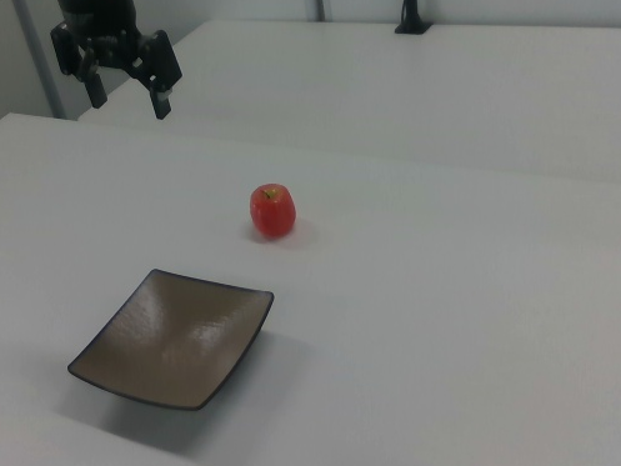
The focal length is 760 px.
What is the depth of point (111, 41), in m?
0.812
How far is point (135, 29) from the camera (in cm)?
80.6
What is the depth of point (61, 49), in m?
0.855
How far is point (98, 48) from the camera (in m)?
0.826
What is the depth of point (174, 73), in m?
0.826
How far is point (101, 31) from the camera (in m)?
0.781
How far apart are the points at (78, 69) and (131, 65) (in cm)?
9.3
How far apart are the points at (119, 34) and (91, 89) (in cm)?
10.7
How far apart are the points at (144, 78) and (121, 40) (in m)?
0.047
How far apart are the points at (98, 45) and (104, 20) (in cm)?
5.6
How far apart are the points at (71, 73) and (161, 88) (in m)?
0.125
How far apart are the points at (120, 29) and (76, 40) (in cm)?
7.4
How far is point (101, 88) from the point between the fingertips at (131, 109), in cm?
4.7
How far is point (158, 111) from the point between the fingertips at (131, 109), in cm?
5.0
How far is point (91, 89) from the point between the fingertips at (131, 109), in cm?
5.2
